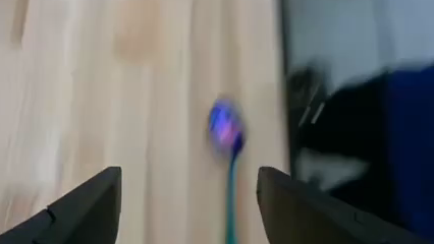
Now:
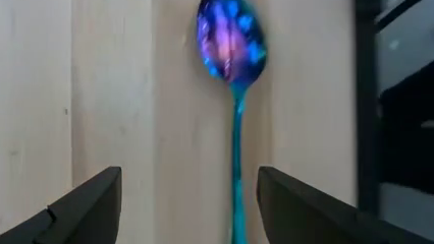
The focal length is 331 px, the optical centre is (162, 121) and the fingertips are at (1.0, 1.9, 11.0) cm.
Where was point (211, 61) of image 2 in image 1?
[215, 142]
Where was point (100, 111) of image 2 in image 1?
[160, 170]
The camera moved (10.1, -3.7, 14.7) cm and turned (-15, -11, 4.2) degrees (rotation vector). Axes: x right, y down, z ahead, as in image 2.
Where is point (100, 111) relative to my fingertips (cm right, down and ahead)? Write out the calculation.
Same point in image 1: (160, 170)
Lens distortion: small
With the camera's turn undone = (160, 170) rotated by (15, 11, -4.2) degrees = (225, 80)
Parallax in x = 225 - 100 = 125 px
Pixels from centre = 225 - 162 = 63 px
Depth = (focal length * move right - pixels from centre * move ahead) / parallax = (331 * 10.1 - 63 * 14.7) / 125 = (3343.1 - 926.1) / 125 = 2417 / 125 = 19.3 cm
Right of the camera = (x - centre x) * depth / focal length = (100 - 162) * 19.3 / 331 = -3.6 cm
Down from the camera = (y - centre y) * depth / focal length = (111 - 121) * 19.3 / 331 = -0.6 cm
Offset = (right, down, depth) - fingertips = (-3.6, -0.6, 19.3) - (1.0, 1.9, 11.0) = (-4.6, -2.5, 8.3) cm
Between the fingers? no
